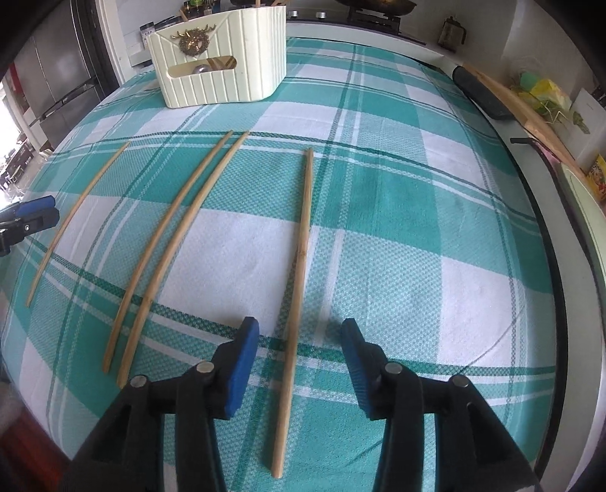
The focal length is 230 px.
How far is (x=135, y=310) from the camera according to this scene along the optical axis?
124 millimetres

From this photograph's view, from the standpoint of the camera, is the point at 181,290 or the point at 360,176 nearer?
the point at 181,290

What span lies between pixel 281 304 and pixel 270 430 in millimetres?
73

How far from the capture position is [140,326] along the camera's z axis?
0.389 feet

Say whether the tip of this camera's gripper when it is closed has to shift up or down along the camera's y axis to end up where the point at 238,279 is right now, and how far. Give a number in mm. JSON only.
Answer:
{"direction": "up", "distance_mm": 26}

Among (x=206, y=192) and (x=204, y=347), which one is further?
(x=206, y=192)

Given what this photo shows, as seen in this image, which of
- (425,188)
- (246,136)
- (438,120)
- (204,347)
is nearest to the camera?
(204,347)

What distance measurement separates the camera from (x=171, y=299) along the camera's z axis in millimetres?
130

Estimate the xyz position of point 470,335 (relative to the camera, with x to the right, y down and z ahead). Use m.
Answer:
(0.116, 0.050, 0.120)

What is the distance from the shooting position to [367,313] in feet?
0.42

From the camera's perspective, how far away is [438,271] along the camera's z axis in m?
0.14

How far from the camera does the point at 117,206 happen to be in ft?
0.53

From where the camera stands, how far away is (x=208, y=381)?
6.9 cm

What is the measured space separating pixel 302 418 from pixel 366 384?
55 mm

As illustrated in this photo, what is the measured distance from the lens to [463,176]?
0.18 metres

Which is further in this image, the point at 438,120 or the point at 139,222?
the point at 438,120

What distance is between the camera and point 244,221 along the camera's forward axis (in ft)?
0.51

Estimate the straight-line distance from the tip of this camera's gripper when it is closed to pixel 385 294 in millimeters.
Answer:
54

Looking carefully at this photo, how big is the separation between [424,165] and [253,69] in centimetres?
21.0

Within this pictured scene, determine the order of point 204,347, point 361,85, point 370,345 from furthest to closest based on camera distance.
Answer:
point 361,85, point 204,347, point 370,345

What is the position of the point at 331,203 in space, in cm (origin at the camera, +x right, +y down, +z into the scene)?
(2.4, -4.2, 16.2)

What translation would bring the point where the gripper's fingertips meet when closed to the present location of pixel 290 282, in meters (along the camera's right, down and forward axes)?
(-0.006, -0.024, 0.007)

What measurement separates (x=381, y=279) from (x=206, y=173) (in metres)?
0.16

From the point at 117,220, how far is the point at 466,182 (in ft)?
1.09

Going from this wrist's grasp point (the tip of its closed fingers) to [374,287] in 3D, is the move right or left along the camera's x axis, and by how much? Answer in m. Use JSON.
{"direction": "right", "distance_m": 0.045}

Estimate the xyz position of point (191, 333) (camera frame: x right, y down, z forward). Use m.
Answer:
(-0.063, 0.042, 0.122)

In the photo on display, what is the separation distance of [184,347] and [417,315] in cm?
14.2
